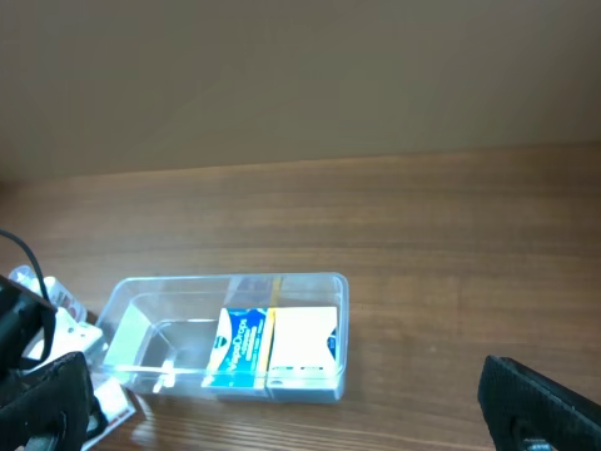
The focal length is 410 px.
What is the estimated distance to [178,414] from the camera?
509mm

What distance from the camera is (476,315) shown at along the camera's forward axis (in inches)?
20.82

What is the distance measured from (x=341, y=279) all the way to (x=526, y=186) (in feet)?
1.298

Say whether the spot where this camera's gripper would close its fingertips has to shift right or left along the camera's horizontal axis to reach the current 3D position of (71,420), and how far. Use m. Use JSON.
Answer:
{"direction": "left", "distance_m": 0.047}

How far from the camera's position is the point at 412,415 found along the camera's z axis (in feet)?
1.504

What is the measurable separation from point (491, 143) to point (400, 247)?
28.8 centimetres

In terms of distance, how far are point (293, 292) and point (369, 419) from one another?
0.173 meters

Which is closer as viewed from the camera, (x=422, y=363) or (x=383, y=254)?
(x=422, y=363)

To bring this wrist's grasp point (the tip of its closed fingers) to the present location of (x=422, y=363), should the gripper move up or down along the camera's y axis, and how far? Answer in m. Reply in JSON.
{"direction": "down", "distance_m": 0.134}

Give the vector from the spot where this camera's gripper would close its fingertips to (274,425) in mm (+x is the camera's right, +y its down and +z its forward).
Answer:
(-29, 201, 383)

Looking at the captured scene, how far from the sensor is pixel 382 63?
657mm

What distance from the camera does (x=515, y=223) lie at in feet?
2.032

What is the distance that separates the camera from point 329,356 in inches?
18.89

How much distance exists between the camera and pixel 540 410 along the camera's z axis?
7.5 centimetres

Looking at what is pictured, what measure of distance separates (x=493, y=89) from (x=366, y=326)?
440 mm

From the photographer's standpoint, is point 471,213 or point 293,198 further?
point 293,198

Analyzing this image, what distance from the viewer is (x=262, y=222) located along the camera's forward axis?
0.729 m

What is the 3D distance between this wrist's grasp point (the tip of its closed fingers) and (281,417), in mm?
435

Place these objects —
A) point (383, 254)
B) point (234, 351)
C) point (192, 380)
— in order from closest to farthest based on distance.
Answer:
point (192, 380), point (234, 351), point (383, 254)

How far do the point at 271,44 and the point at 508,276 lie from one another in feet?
1.656

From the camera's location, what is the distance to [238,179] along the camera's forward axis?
830 mm

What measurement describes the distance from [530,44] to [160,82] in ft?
2.019

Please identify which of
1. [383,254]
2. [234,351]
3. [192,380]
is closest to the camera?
[192,380]

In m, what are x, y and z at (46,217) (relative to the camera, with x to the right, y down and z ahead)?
(-0.552, -0.018, 0.871)

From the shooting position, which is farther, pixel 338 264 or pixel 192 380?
pixel 338 264

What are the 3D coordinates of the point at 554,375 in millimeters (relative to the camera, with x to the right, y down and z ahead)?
(287, 169, 459)

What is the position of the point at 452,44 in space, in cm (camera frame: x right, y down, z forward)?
(23.2, -27.6, 61.8)
